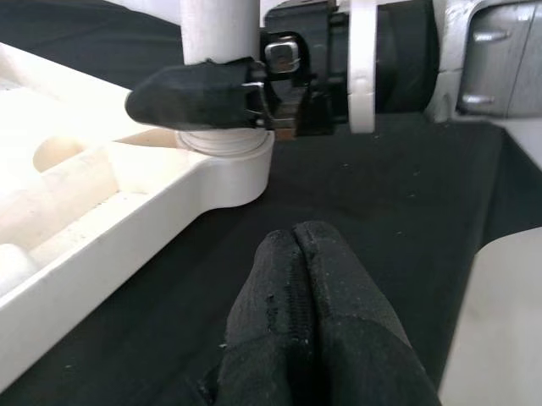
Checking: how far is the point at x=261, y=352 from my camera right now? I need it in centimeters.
5.8
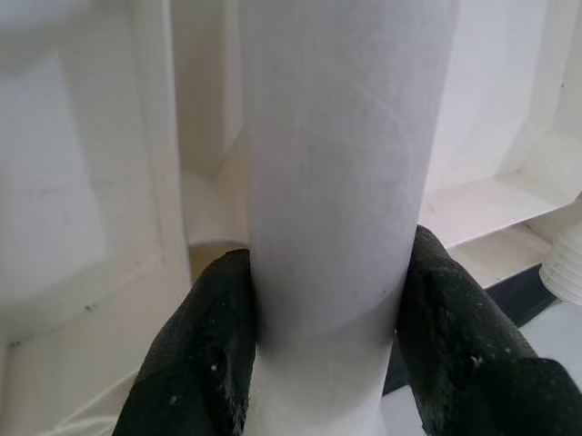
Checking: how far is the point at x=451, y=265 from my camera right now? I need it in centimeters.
7.3
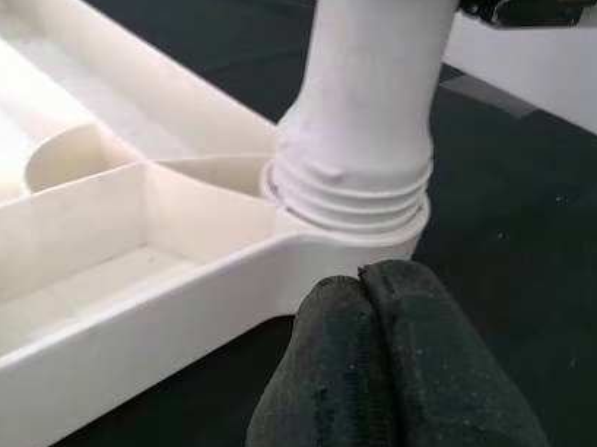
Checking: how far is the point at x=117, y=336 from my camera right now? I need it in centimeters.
15.0
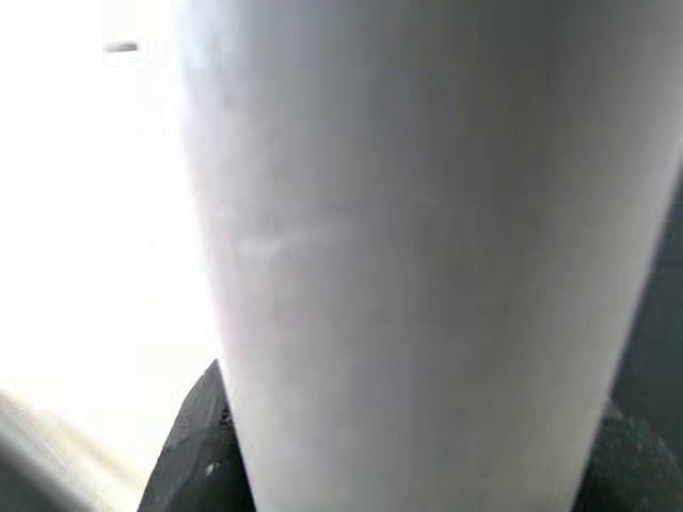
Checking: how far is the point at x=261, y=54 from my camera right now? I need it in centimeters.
4.2
